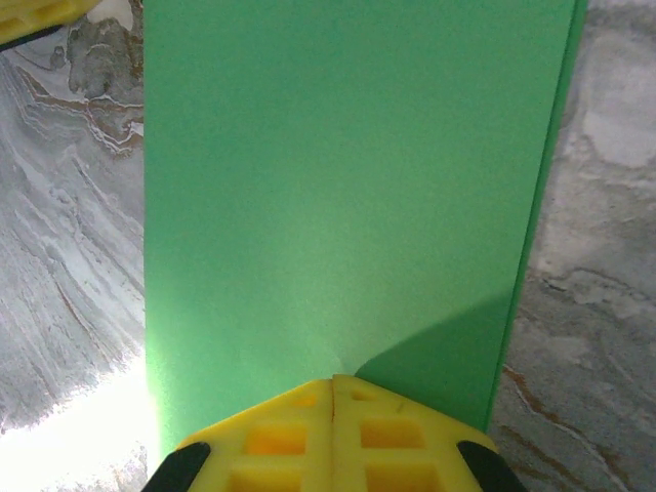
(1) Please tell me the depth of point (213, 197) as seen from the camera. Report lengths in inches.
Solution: Point (213, 197) has a depth from the camera of 4.0in.
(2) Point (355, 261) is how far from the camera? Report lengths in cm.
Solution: From the lens, point (355, 261) is about 8.5cm away.
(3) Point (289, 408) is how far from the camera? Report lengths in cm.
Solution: The estimated depth of point (289, 408) from the camera is 7.6cm.
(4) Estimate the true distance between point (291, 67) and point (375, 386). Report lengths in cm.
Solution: distance from point (291, 67) to point (375, 386) is roughly 6.9cm
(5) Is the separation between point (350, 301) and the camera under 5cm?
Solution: no
